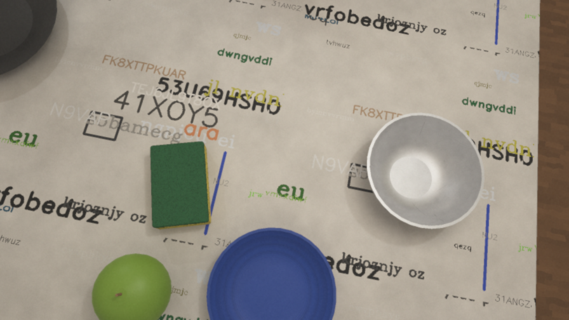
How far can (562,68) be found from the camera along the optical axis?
4.891 feet

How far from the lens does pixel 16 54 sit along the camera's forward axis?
46.4cm

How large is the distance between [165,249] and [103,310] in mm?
92

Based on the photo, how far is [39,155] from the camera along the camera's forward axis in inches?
17.48

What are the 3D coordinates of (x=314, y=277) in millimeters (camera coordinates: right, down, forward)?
(32, 129, 415)

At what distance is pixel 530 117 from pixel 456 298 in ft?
0.826

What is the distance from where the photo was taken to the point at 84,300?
15.98 inches

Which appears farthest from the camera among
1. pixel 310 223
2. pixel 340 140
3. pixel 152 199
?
pixel 340 140

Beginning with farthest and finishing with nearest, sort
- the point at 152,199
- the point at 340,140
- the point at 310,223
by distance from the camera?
the point at 340,140 > the point at 310,223 > the point at 152,199

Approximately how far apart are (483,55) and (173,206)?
442 millimetres

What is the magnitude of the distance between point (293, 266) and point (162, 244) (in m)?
0.148

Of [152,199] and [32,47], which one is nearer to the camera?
[152,199]

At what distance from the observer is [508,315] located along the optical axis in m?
0.424

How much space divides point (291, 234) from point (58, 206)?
0.266 m

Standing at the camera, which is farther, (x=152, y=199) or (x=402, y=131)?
(x=402, y=131)

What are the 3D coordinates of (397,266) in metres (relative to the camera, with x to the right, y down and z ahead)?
(0.128, 0.121, 0.432)

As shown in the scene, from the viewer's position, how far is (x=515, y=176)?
0.467 m

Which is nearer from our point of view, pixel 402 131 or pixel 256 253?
pixel 256 253

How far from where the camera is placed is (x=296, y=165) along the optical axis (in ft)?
1.499

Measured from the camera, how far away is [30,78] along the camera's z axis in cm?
46.8

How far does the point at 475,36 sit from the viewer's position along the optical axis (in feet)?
1.697

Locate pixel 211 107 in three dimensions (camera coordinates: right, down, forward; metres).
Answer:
(-0.090, -0.065, 0.471)

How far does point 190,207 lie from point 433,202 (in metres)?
0.278
